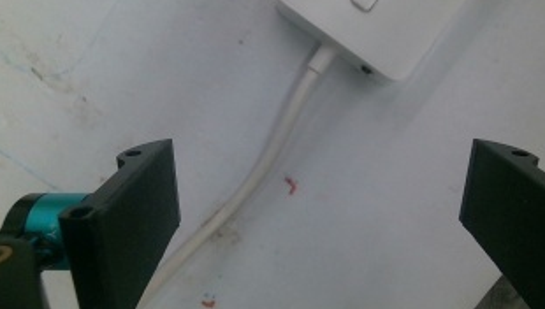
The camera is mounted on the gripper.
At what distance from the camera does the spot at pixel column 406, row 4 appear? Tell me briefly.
The depth is 197 mm.

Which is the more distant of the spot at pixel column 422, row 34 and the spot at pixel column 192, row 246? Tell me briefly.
The spot at pixel column 192, row 246.

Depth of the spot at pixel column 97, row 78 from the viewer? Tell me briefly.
That's 240 mm.

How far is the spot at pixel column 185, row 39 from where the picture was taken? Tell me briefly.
Around 234 mm.

